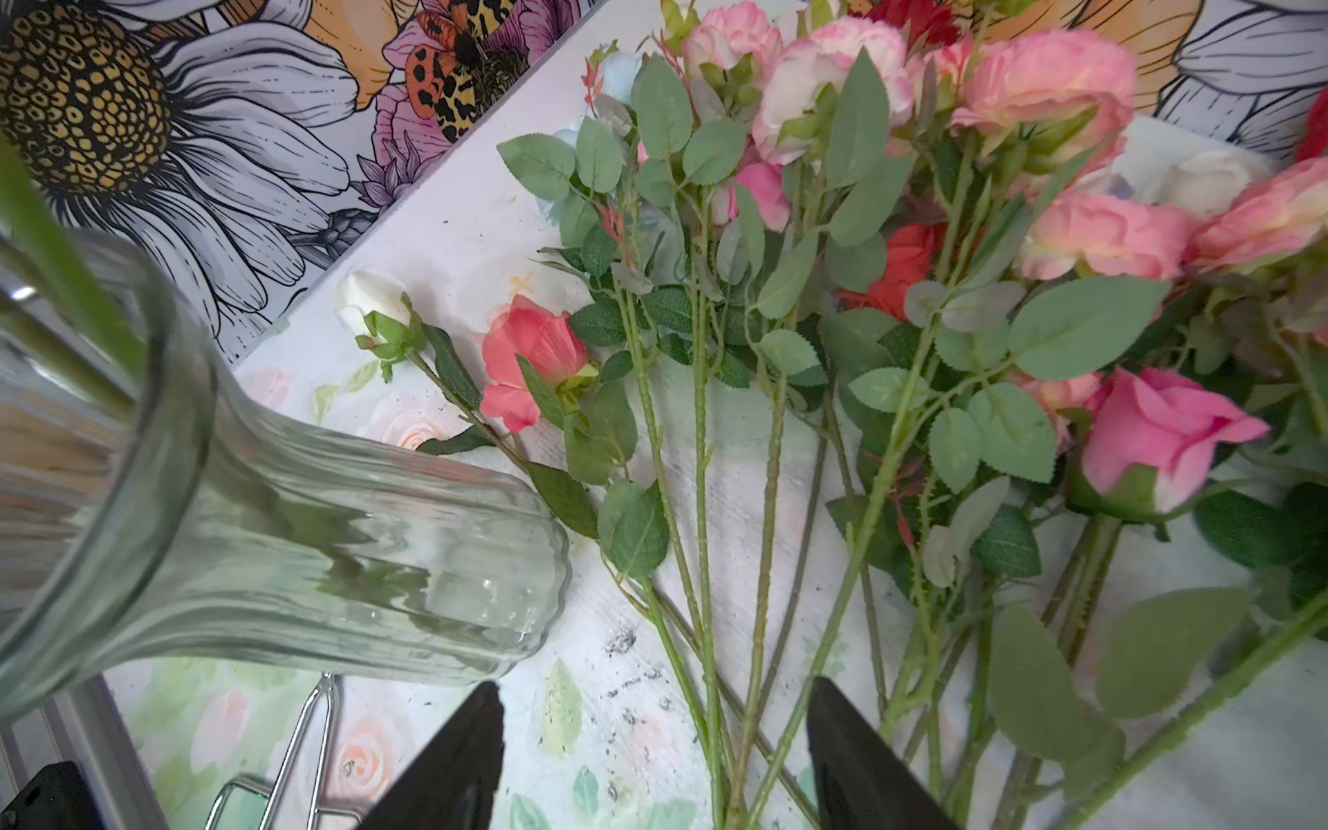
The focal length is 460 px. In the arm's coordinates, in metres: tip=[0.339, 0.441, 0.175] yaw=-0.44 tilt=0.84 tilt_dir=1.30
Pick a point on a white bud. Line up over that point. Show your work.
White bud: at (374, 303)
Spot straight below the gripper: (706, 654)
Offset right in the picture ≈ -0.211 m
Offset up in the picture ≈ 0.196 m
Picture right, in the arm's axes = (cos(yaw), sin(yaw)) = (cos(-0.44), sin(-0.44)) = (0.905, -0.426)
Picture up, in the arm's axes = (-sin(yaw), cos(yaw)) = (0.426, 0.905)
Move = offset right · picture right + offset up · picture up = -0.211 · (0.905, -0.426) + 0.196 · (0.426, 0.905) = (-0.107, 0.267) m
New position = tip + move = (0.339, 0.441) + (-0.107, 0.267) = (0.232, 0.708) m
Length of the move = √((-0.107)² + 0.267²) = 0.288 m
Lined up before the move (within 0.02 m)? 0.288 ≥ 0.02, so no
